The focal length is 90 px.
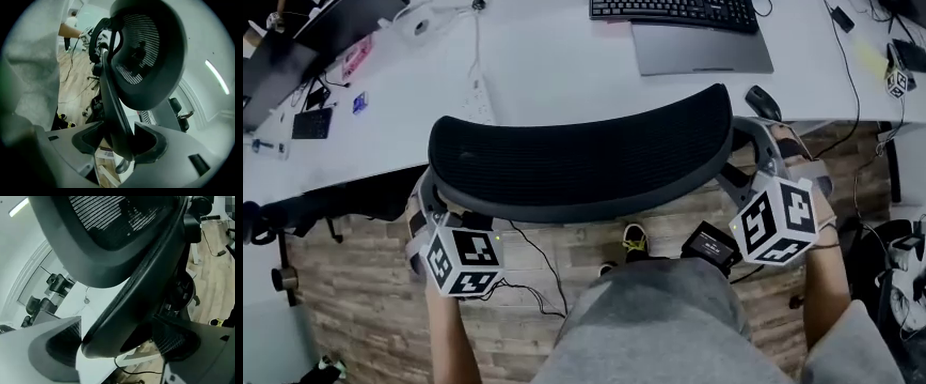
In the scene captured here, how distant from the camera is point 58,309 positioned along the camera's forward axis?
3.458ft

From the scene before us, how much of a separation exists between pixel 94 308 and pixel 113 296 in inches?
6.13

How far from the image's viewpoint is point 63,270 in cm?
304.7

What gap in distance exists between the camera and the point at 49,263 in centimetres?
267.6

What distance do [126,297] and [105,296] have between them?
0.508 m

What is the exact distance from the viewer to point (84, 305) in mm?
664

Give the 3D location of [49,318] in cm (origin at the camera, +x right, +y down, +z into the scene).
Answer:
(-55.1, 25.9, 61.5)

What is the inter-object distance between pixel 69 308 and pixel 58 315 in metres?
0.280

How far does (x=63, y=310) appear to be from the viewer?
2.931ft

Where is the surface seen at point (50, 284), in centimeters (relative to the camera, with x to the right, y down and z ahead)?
(-165.5, -8.3, 184.5)

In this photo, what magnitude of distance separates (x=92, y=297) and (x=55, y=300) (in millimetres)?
2685

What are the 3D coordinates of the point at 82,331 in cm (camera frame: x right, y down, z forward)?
(-20.3, 25.2, 49.7)

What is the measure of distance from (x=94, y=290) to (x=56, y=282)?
1825mm

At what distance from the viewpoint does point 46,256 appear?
7.912 feet

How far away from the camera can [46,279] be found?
9.206 ft

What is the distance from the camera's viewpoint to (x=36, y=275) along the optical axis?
2541mm

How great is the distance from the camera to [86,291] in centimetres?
76.7
